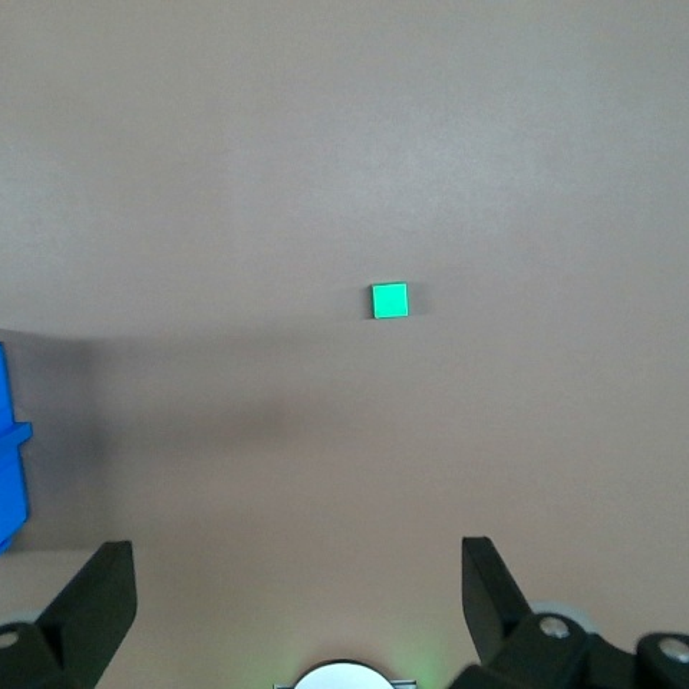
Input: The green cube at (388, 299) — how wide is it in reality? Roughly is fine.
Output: 0.04 meters.
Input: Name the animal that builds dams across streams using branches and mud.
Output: The beaver.
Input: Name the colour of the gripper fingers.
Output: Black.
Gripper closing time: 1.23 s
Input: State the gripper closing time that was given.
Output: The gripper closing time is 1.23 s.
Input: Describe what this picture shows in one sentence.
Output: A small green cube sits on a plain greyish-beige surface, with part of a blue object at the left edge and black gripper fingers at the bottom.
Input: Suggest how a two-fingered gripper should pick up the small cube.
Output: Pinch it gently by opposite sides.
